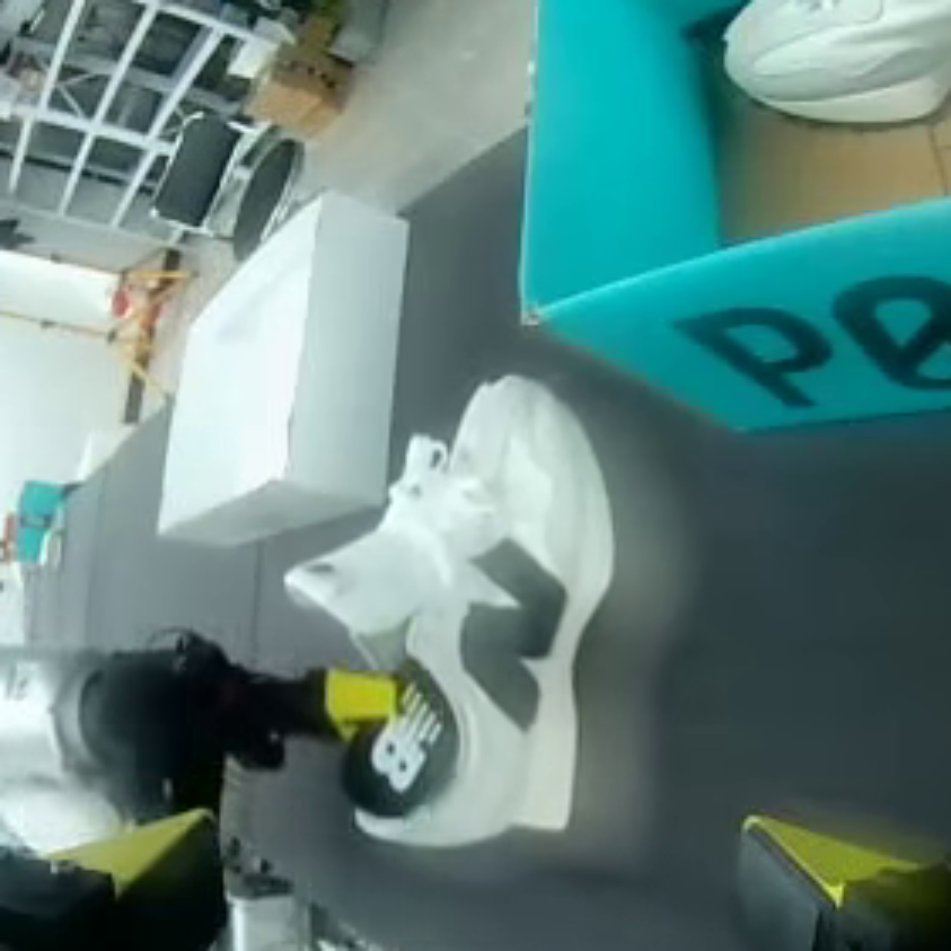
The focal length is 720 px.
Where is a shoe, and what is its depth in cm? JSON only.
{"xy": [485, 563], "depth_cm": 39.6}
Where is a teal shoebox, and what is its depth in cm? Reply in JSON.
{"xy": [854, 309], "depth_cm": 20.5}
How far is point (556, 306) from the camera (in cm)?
24.7
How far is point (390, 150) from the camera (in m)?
2.360
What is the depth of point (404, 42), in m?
2.456
